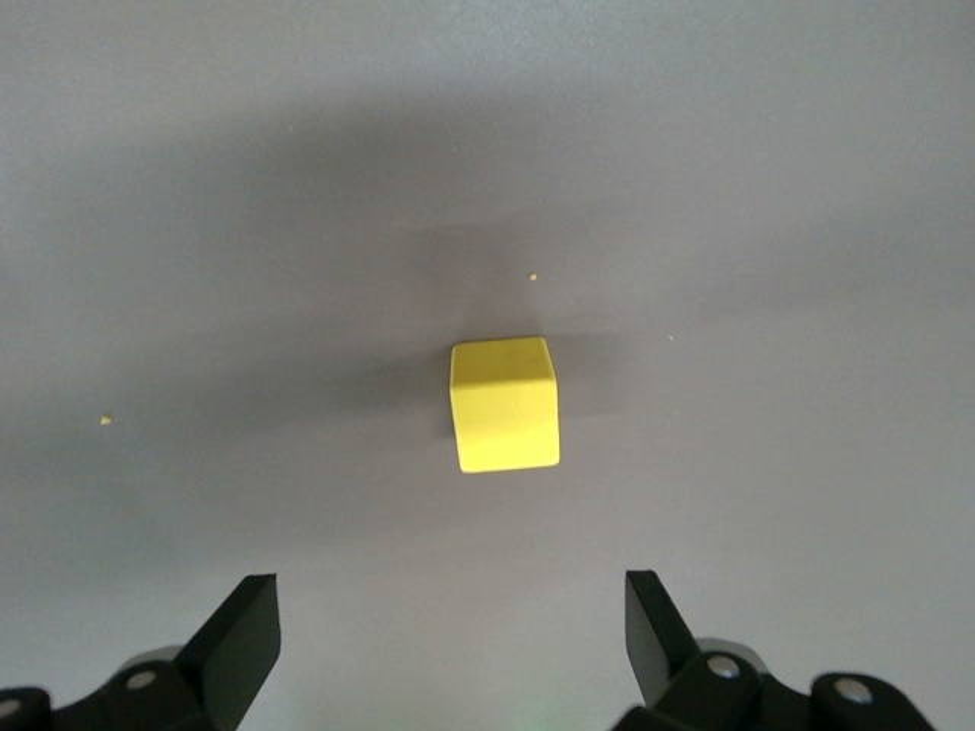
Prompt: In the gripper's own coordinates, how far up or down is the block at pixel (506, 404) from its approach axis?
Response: 0.029 meters up.

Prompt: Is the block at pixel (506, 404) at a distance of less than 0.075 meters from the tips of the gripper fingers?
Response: No.

